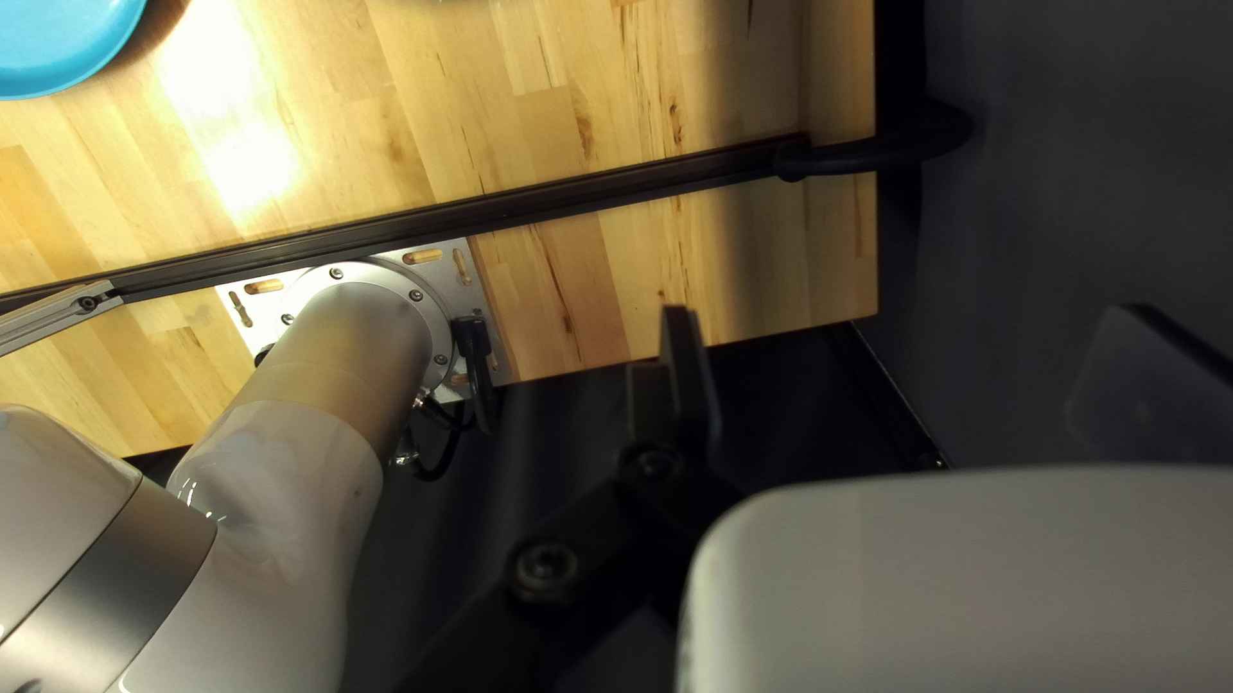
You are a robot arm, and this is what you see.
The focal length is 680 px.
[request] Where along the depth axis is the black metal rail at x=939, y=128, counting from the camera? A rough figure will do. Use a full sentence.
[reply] In this image, the depth of the black metal rail at x=939, y=128 is roughly 420 millimetres.
